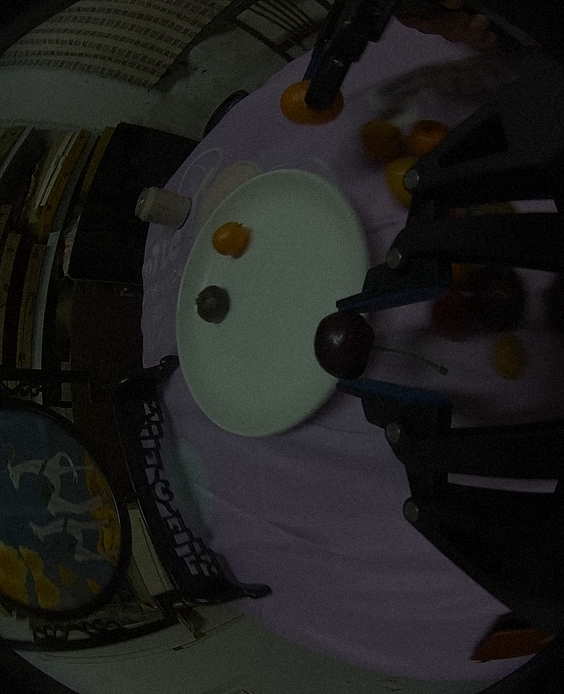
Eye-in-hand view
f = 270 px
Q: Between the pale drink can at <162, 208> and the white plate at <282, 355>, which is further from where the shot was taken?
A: the pale drink can
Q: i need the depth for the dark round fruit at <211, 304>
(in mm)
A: 286 mm
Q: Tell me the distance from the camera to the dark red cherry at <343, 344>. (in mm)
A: 110 mm
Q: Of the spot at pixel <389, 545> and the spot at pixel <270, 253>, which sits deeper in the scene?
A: the spot at pixel <270, 253>
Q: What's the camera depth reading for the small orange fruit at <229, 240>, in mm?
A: 266 mm
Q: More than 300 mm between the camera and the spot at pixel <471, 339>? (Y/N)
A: N
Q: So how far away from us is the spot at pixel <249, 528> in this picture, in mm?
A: 266 mm
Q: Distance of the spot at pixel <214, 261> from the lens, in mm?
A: 317 mm
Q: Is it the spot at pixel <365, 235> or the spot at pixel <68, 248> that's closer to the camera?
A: the spot at pixel <365, 235>
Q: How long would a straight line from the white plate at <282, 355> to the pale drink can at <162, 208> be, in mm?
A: 343 mm
